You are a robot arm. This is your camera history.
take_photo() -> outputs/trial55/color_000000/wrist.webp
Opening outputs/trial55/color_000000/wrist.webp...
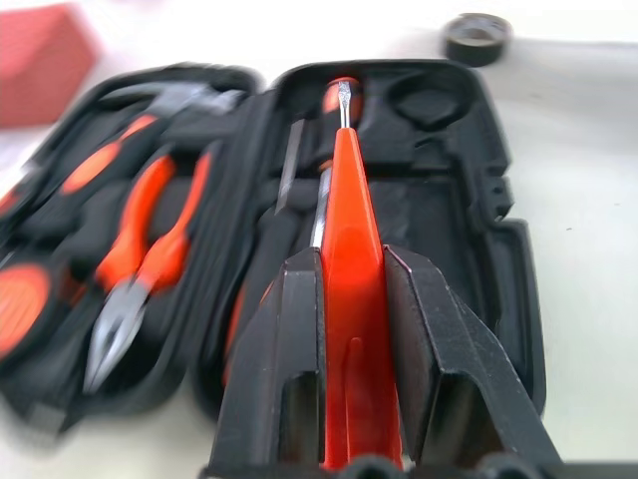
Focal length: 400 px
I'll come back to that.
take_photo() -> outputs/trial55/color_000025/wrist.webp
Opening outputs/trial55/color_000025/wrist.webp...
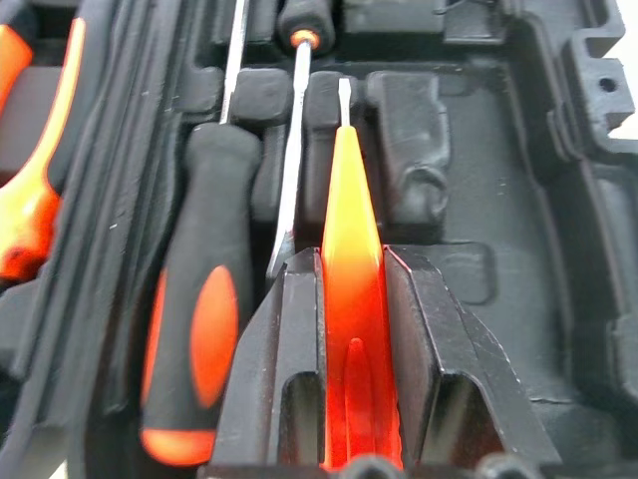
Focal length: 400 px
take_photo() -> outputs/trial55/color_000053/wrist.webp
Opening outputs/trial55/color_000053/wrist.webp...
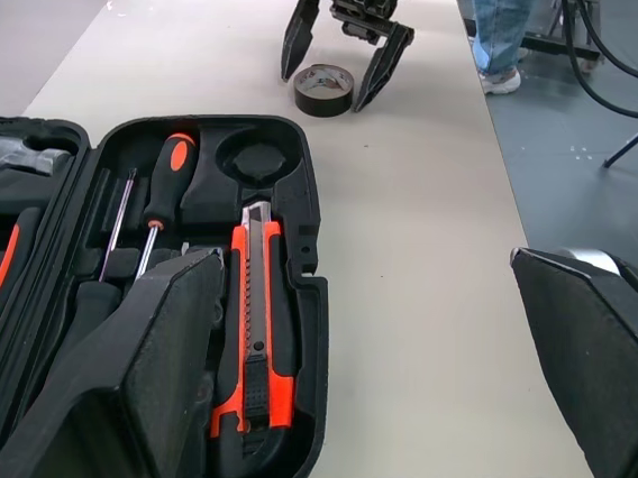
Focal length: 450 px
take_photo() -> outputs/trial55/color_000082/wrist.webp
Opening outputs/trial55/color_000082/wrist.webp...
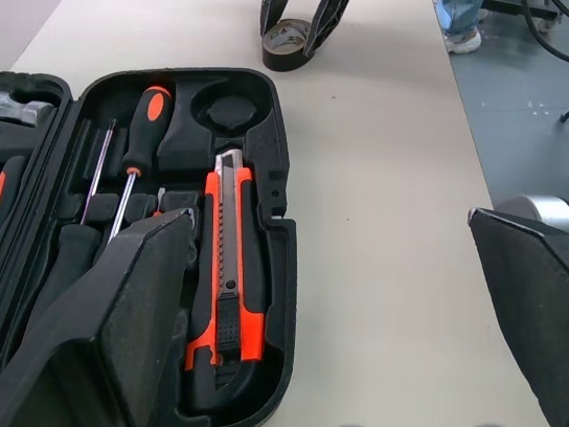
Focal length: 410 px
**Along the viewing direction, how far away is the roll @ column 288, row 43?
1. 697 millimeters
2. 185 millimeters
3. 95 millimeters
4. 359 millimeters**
4

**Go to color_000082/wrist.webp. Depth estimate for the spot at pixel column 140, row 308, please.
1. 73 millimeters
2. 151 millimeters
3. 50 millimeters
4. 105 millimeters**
1

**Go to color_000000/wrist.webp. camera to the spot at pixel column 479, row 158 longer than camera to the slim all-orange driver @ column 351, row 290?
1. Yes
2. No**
1

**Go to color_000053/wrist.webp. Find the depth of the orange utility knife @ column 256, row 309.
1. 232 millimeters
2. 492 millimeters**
1

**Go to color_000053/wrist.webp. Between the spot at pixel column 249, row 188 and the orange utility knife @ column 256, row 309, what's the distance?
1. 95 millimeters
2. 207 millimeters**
1

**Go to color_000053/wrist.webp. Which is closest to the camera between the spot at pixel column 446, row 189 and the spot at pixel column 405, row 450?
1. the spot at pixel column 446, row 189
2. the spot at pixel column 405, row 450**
2

